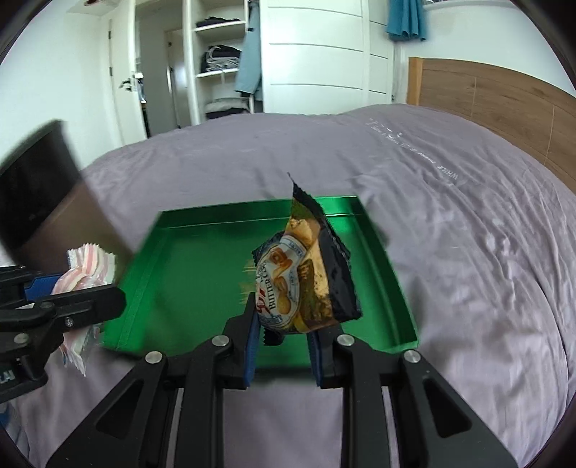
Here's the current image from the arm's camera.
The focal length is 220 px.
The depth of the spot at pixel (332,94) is 119.3 cm.
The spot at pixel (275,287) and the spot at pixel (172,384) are 5.6 cm apart.
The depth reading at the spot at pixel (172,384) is 5.9 cm.
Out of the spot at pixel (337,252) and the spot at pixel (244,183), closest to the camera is the spot at pixel (337,252).
